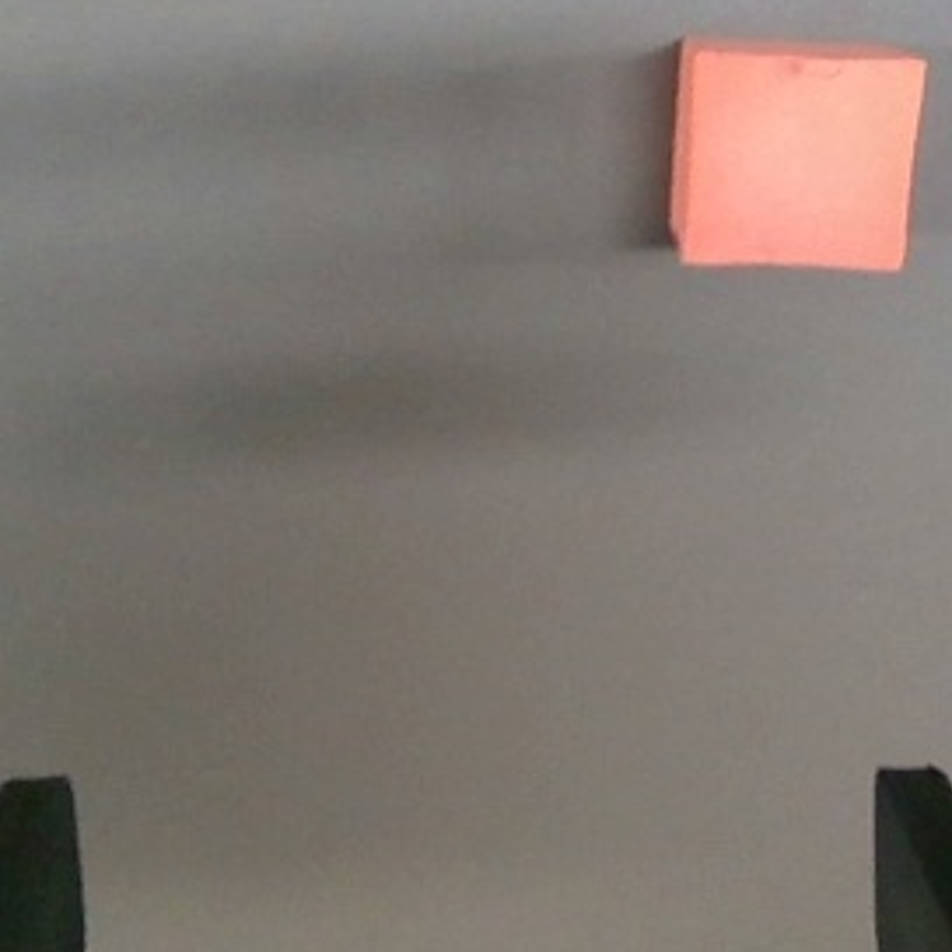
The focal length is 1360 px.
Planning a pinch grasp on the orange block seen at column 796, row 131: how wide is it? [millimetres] Looks like 65mm.
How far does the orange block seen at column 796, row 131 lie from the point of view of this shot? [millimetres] 375mm from the camera.
